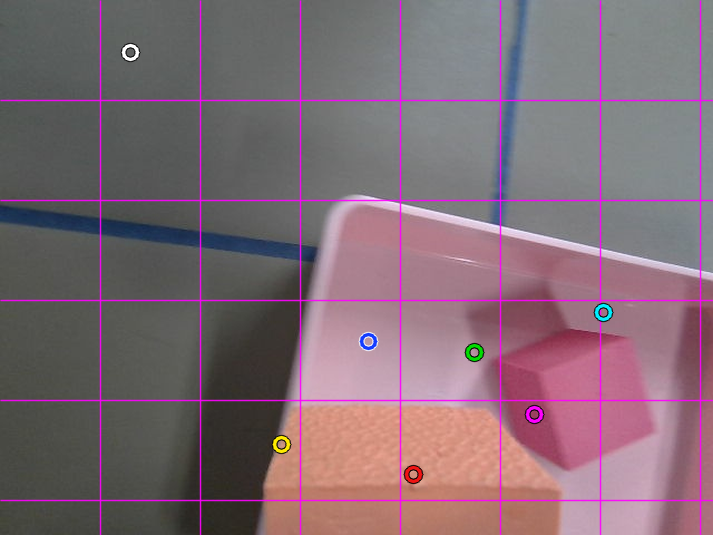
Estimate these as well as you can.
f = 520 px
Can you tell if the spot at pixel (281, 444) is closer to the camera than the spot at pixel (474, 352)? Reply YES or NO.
YES

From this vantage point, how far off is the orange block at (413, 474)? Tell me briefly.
10.7 cm from the camera.

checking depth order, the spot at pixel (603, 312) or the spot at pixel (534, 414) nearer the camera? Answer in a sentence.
It looks like the spot at pixel (534, 414) is nearer.

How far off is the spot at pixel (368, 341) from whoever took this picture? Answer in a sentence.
It's 33.8 cm away.

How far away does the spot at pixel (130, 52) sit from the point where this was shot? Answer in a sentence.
Its depth is about 31.4 cm.

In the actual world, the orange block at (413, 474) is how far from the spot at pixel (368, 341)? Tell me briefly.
About 23.1 cm apart.

